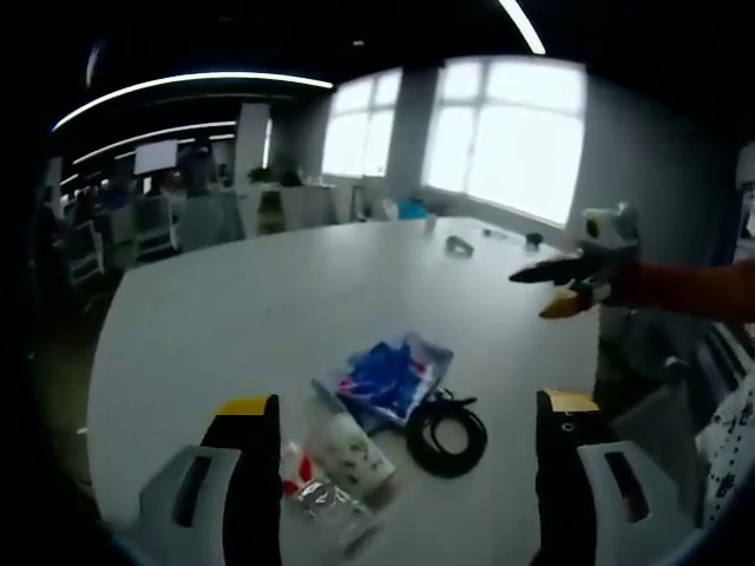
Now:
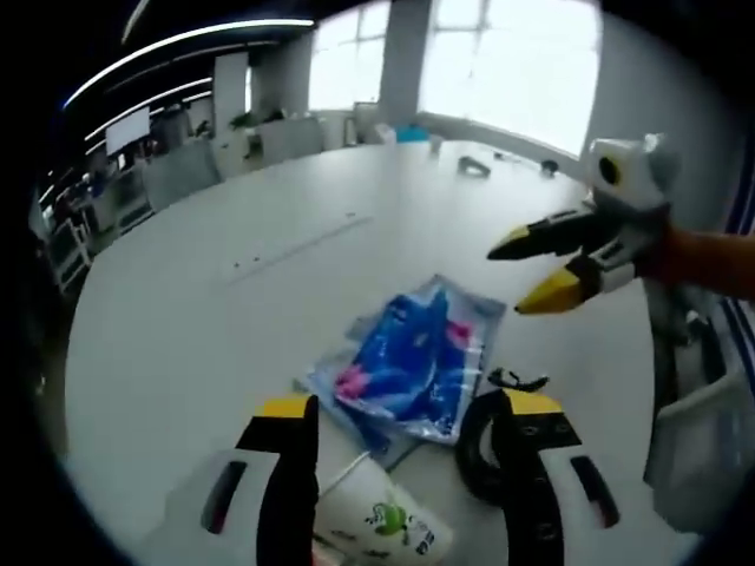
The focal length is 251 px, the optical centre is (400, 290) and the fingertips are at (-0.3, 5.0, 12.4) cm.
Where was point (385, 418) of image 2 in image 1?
[365, 401]
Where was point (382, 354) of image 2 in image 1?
[367, 373]
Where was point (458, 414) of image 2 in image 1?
[409, 410]
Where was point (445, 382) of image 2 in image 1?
[404, 392]
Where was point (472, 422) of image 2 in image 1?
[418, 417]
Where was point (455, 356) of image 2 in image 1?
[413, 379]
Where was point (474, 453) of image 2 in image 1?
[420, 436]
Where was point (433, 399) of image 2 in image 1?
[395, 400]
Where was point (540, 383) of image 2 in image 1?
[471, 401]
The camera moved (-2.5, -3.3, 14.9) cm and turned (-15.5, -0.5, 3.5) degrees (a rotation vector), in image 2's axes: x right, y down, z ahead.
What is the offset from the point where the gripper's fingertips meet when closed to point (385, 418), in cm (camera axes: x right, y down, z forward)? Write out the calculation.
Same point in image 1: (365, 401)
Lens distortion: small
Without the rotation = (365, 401) rotated by (15.5, 0.5, -3.5) degrees = (374, 328)
Parallax in y = 328 - 418 = -90 px
Pixels from centre = 328 - 290 = 38 px
Depth = (focal length * move down - pixels from centre * move ahead) / parallax = (251 * (-3.3) - 38 * 14.9) / (-90) = (-828.3 - 566.2) / (-90) = -1394.5 / (-90) = 15.5 cm
Right of the camera ≈ -1.0 cm
Down from the camera ≈ 8.8 cm
Offset = (right, down, depth) - fingertips = (-1.0, 8.8, 15.5) - (-0.3, 5.0, 12.4) = (-0.7, 3.8, 3.1) cm
Between the fingers? no
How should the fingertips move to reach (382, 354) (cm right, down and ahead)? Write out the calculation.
Same point in image 1: (367, 373)
Lens distortion: too large to triangulate
Depth by eye ≈ 21.8 cm
Right of the camera = (x - centre x) * depth / focal length = (382 - 400) * 21.8 / 251 = -1.6 cm
Down from the camera = (y - centre y) * depth / focal length = (354 - 290) * 21.8 / 251 = 5.6 cm
Offset = (right, down, depth) - fingertips = (-1.6, 5.6, 21.8) - (-0.3, 5.0, 12.4) = (-1.3, 0.6, 9.4) cm
Between the fingers? no
